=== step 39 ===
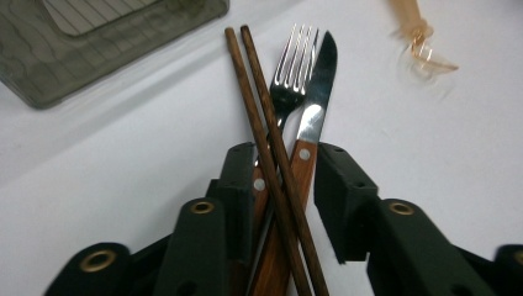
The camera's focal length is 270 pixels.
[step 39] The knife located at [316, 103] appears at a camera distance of 168 mm.
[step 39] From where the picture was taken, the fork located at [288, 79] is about 178 mm away.
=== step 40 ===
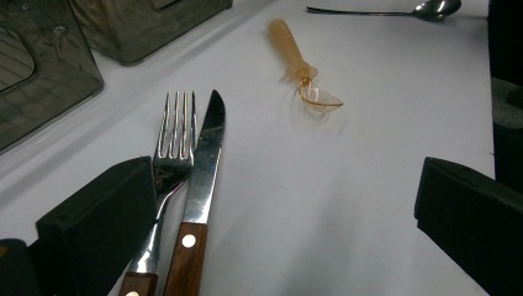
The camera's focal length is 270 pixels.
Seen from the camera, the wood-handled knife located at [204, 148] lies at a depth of 162 mm.
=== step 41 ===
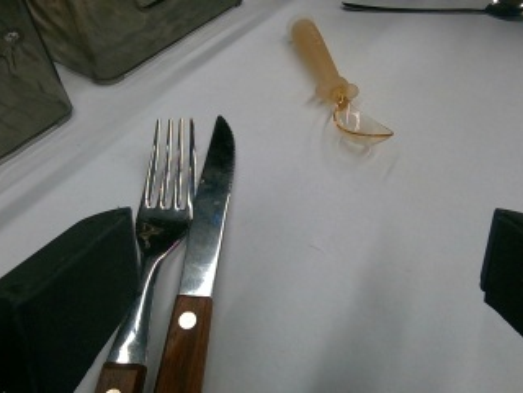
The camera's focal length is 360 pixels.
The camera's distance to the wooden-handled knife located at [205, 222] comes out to 151 mm.
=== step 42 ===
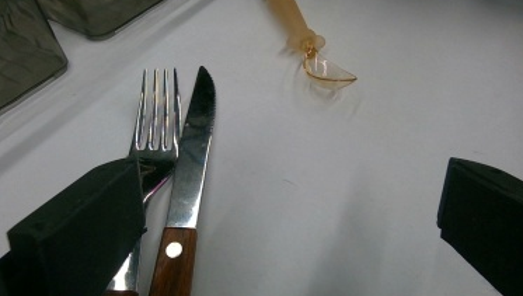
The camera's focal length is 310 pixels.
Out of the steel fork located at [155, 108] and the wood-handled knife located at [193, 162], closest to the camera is the wood-handled knife.
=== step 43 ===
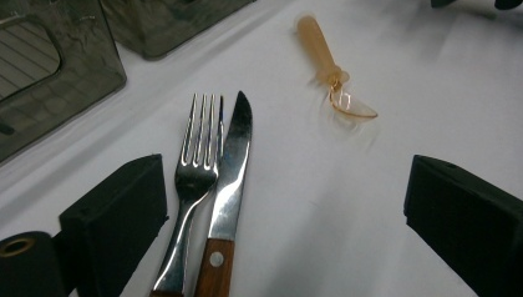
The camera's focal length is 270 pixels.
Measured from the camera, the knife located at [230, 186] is 145 mm away.
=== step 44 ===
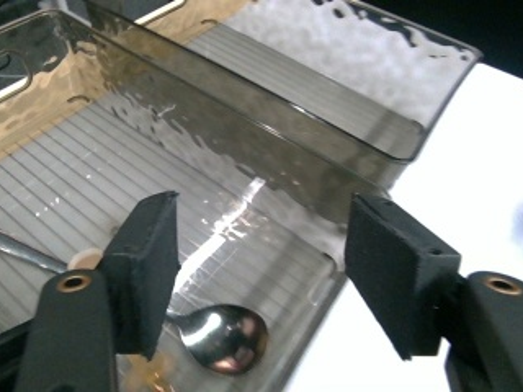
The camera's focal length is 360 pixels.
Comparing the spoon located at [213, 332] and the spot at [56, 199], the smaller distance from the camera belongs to the spoon located at [213, 332].
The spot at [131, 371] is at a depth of 172 mm.
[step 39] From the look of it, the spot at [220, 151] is 151 mm from the camera.
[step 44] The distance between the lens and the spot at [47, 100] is 268 mm.
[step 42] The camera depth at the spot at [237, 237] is 127 mm.
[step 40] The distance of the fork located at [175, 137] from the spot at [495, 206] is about 153 mm.
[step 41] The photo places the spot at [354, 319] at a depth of 132 mm.
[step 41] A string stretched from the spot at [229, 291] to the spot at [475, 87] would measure 215 mm.
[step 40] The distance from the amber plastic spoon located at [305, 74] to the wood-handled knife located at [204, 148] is 102 mm.
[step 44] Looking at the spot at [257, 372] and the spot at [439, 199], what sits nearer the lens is the spot at [257, 372].
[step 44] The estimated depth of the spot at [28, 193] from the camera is 231 mm.
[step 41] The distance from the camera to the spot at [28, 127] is 176 mm.
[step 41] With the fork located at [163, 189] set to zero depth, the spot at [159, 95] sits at 46 mm.
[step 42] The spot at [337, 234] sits 131 mm from the camera.
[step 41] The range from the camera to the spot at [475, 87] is 233 mm.
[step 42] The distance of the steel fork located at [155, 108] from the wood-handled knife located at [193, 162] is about 45 mm.
